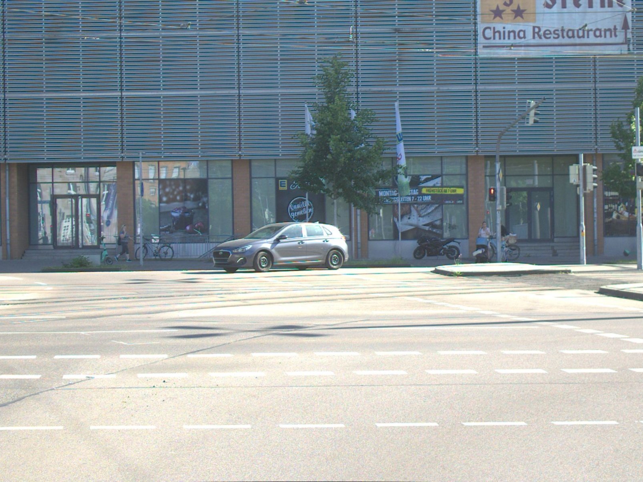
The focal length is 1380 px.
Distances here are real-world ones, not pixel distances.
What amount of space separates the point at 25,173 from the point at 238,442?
2188 inches

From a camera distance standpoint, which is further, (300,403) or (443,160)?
(443,160)

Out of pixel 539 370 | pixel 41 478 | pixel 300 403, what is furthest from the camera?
pixel 539 370

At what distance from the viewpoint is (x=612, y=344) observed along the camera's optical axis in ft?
53.8

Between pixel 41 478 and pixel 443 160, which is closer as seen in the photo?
pixel 41 478

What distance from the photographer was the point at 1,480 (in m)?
8.05

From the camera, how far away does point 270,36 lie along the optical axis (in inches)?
2455

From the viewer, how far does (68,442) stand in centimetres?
951

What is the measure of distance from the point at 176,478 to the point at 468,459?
6.55 ft

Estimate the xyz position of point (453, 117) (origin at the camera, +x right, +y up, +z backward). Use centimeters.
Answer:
(598, 555, -6222)

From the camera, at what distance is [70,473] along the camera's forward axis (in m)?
8.30

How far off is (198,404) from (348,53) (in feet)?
171

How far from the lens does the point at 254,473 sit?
835 cm

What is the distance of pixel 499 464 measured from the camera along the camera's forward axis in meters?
8.78

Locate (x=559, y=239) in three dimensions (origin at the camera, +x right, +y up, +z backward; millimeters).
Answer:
(11187, 76, -64941)

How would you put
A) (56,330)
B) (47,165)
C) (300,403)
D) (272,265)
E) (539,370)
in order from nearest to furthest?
(300,403) → (539,370) → (56,330) → (272,265) → (47,165)

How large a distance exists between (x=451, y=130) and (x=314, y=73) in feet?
22.0

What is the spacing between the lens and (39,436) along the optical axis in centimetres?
968

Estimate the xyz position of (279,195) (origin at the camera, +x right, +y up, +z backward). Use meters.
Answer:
(-1.93, 2.06, -63.12)

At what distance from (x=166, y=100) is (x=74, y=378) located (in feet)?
166

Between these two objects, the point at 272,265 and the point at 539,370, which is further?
the point at 272,265

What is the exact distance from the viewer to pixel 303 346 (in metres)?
16.0

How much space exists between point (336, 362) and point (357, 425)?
3974 mm
